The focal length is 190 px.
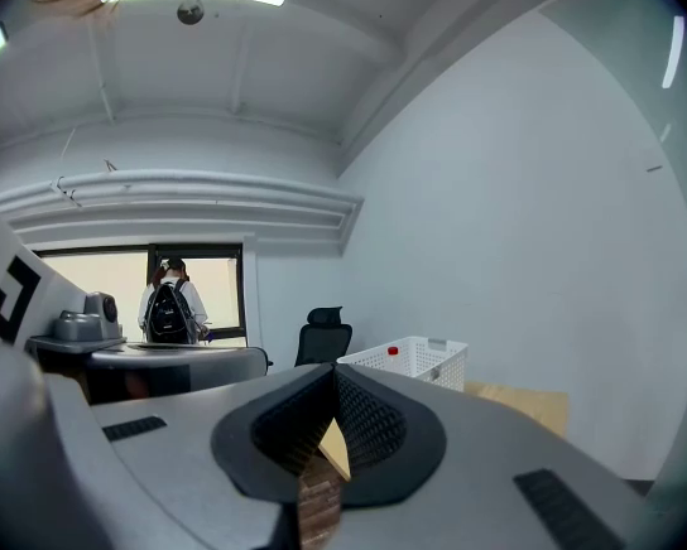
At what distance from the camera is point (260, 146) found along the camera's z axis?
169.1 cm

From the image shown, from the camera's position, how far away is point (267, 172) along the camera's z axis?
1.701 metres

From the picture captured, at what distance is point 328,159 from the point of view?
211.0cm

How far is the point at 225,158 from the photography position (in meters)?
1.498

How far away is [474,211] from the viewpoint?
2.973 feet

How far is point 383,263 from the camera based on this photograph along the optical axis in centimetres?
155.2

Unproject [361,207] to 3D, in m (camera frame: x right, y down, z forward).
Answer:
(0.177, -0.646, 1.761)

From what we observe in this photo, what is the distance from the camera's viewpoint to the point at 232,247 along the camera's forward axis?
5.653 feet

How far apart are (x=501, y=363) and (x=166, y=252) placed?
2.640 meters

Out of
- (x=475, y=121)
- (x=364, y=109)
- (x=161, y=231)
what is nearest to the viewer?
(x=475, y=121)

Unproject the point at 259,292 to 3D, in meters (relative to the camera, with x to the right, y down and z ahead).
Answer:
(-0.754, 0.157, 1.632)

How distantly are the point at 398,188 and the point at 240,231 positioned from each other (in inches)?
55.90

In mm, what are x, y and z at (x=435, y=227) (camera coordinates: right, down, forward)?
(583, -298, 1132)

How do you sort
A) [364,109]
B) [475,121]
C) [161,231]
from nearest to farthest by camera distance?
1. [475,121]
2. [161,231]
3. [364,109]

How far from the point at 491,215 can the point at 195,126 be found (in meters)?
2.648

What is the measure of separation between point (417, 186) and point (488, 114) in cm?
63.7

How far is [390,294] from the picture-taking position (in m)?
1.488

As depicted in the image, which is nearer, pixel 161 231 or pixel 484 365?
pixel 484 365

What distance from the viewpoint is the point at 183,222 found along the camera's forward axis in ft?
4.448

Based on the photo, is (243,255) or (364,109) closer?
(243,255)

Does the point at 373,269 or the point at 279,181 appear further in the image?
the point at 373,269

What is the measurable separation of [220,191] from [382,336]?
175.3cm

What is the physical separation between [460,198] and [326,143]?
192.2 centimetres
